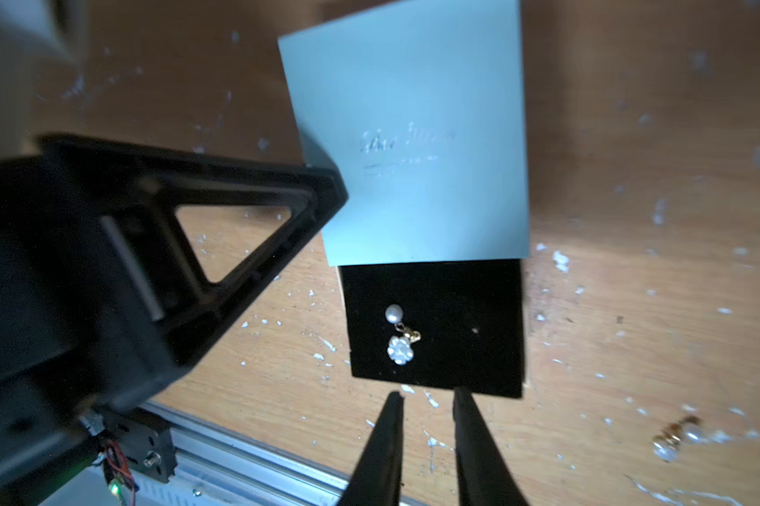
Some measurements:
Q: offset fingertips→the drawer at pixel <479, 295>, gripper frame, all three axes
In cm, please.
A: 2.1 to the right, 1.0 up, 4.2 forward
Q: how do i move the hand so it points straight at the jewelry box at pixel <405, 88>, left/right and up/down
In cm, please.
A: 1.0 to the left, 8.4 up
Q: how far sideways is the earring at pixel <404, 342> from the tool tip
In cm, please.
A: 1.2 to the left
Q: How far off is the jewelry box at pixel <405, 88> from whoever took this picture (cm)? Just the number.
A: 11.1
Q: In gripper-forward terms, how far away is the earring at pixel <404, 342> from the tips (cm)? Just the number.
A: 4.5
